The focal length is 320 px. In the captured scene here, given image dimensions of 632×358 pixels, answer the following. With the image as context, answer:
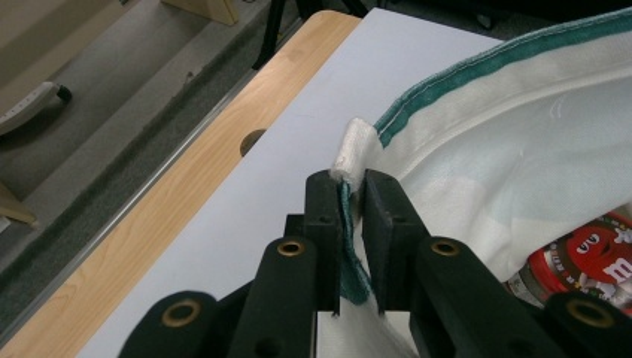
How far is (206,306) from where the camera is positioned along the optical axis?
5.8cm

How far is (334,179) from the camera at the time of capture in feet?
0.344

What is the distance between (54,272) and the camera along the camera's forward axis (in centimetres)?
108.3

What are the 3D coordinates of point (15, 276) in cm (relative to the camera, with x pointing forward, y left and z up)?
(110.7, 103.3, -34.0)

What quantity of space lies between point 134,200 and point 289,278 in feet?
4.096

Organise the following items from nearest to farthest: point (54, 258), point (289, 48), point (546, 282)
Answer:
point (546, 282), point (289, 48), point (54, 258)

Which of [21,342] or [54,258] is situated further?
[54,258]

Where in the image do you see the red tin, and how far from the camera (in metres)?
(589, 258), 0.189 metres

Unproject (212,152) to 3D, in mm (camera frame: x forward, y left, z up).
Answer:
(409, 130, 32)

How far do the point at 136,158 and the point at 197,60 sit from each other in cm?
51.1

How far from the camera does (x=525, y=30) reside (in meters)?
1.141

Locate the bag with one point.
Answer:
[513, 142]

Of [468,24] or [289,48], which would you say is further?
[468,24]

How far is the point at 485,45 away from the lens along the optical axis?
380mm

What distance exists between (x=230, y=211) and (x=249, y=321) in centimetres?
29.9

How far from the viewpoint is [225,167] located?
0.395m

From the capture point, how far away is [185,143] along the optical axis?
1213 mm

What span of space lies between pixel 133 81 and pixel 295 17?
2.563 feet

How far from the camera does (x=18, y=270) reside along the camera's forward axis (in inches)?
44.00
